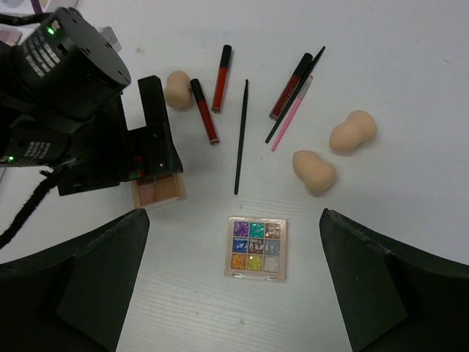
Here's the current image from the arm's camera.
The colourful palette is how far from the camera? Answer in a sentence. Along the camera's viewing axis, the colourful palette is 0.340 m out.
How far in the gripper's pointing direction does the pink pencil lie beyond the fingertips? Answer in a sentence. The fingertips would come level with the pink pencil after a forward move of 0.254 m.
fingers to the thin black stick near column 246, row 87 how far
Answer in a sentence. The distance from the fingertips to the thin black stick near column 246, row 87 is 0.289 m.
